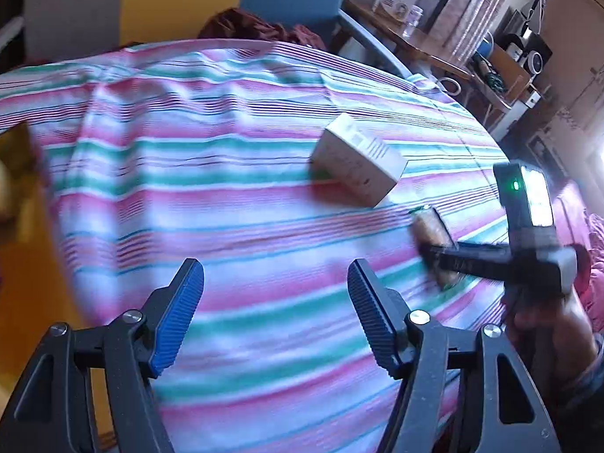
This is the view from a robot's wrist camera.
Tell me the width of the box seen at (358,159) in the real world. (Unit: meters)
roughly 0.063 meters
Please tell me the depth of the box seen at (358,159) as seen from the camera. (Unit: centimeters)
roughly 27.4 centimeters
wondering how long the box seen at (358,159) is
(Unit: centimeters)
roughly 9.4 centimeters
